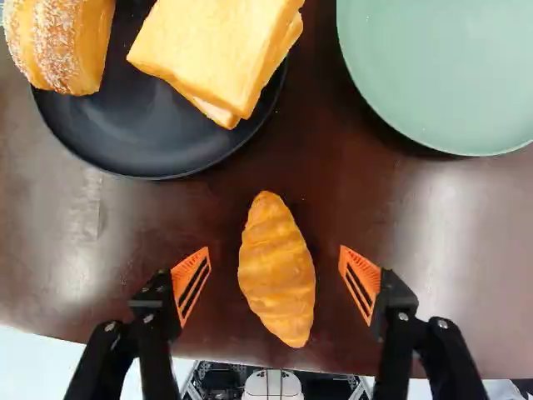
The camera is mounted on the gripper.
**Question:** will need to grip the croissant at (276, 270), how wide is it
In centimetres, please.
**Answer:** roughly 6 cm

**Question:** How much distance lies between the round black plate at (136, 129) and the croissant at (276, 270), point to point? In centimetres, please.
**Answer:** roughly 19 cm

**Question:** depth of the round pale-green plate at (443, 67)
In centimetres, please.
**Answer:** roughly 18 cm

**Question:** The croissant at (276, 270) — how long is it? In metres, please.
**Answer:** roughly 0.12 m

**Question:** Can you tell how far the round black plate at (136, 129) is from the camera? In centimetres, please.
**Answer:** roughly 20 cm

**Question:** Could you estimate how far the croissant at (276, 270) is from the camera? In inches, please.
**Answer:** roughly 6 in

